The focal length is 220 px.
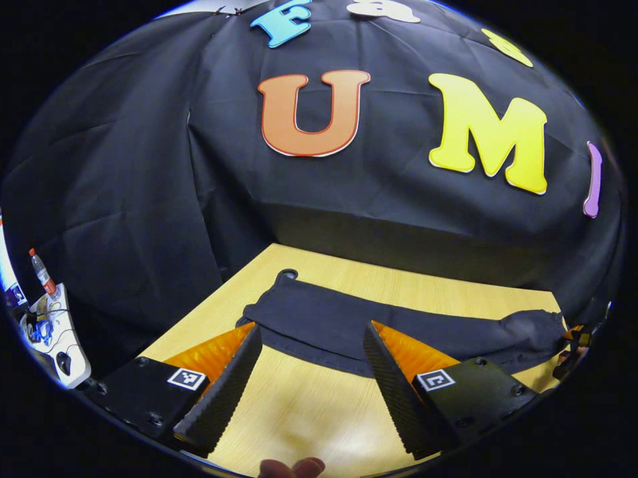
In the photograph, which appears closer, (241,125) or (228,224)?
(241,125)

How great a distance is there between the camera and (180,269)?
654mm

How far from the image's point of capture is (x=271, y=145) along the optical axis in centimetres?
50.2

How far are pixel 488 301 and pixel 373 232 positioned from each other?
41.1cm

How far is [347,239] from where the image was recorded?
0.567m

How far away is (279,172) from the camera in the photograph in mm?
527

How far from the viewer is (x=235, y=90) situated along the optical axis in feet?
1.462

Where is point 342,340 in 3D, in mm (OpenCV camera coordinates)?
(43, 211, 349)

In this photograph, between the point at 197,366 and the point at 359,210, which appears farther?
the point at 359,210

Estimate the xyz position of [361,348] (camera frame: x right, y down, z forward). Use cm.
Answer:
(7.6, 22.4, 33.1)

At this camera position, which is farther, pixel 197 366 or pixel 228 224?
pixel 228 224

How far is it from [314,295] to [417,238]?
294mm

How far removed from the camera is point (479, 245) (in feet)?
1.421

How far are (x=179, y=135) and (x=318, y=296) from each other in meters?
0.706

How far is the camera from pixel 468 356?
283mm

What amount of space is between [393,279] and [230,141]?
64.5 cm

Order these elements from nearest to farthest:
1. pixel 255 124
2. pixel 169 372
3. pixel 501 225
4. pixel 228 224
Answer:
pixel 169 372
pixel 501 225
pixel 255 124
pixel 228 224

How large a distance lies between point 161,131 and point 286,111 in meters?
0.423

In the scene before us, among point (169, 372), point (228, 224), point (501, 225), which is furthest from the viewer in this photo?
point (228, 224)

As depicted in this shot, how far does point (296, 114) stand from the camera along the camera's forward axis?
1.456ft

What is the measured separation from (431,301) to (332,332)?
0.895 feet

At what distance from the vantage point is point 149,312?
1.973 ft

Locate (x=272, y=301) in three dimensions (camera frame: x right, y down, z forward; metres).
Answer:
(-0.100, 0.151, 0.430)
